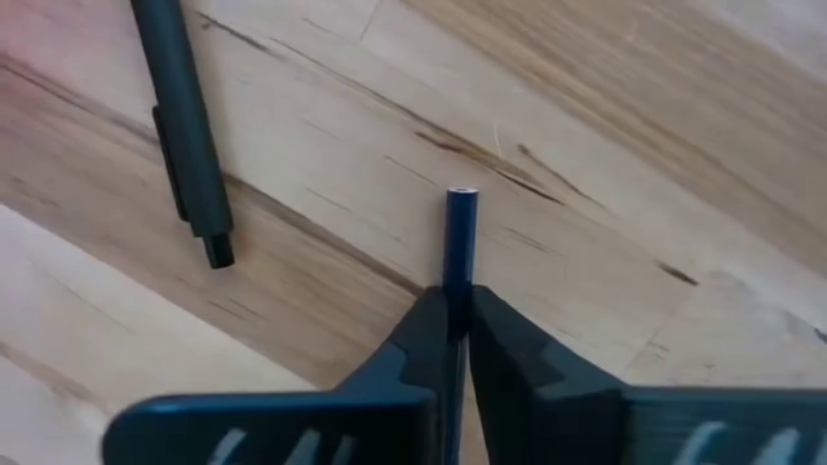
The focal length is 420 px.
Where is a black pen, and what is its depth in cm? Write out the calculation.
Pixel: (181, 123)
Opposite edges: (159, 138), (208, 126)
Size in the image = √((208 − 159)² + (138 − 126)²) = 50 px
Actual size ≈ 1.2 cm
Depth = focal length × actual size / size in the image = 420 × 1.2 / 50 = 10.1 cm
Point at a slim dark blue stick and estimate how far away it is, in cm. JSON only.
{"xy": [460, 246], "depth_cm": 9.8}
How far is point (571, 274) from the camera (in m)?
0.10
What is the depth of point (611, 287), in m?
0.10
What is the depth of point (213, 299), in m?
0.11
